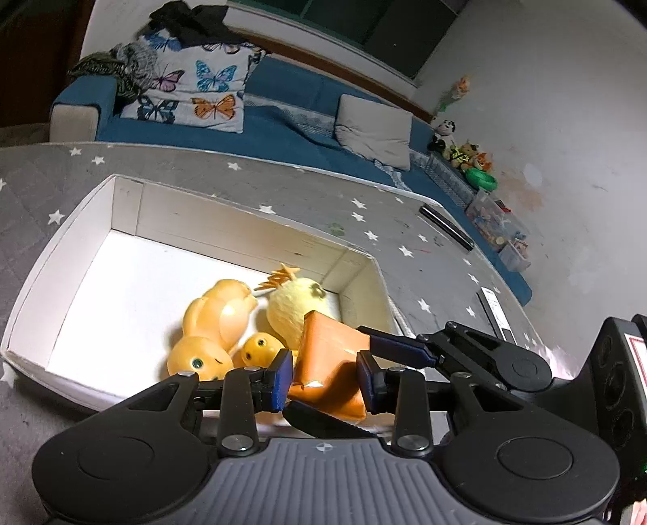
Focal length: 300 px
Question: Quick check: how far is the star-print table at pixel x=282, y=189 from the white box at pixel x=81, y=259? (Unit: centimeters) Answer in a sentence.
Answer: Measured point to point, the star-print table at pixel x=282, y=189 and the white box at pixel x=81, y=259 are 32.6 centimeters apart.

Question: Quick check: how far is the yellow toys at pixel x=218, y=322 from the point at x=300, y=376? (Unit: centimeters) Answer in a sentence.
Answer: Measured point to point, the yellow toys at pixel x=218, y=322 and the point at x=300, y=376 are 8.7 centimeters apart.

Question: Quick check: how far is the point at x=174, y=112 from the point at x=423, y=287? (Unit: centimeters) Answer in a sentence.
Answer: Measured point to point, the point at x=174, y=112 and the point at x=423, y=287 are 128.6 centimeters apart.

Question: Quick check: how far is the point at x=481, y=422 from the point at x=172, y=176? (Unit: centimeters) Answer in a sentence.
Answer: Measured point to point, the point at x=481, y=422 and the point at x=172, y=176 are 42.7 centimeters apart.

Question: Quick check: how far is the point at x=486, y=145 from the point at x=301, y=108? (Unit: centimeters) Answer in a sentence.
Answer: Measured point to point, the point at x=486, y=145 and the point at x=301, y=108 are 149.6 centimeters apart.

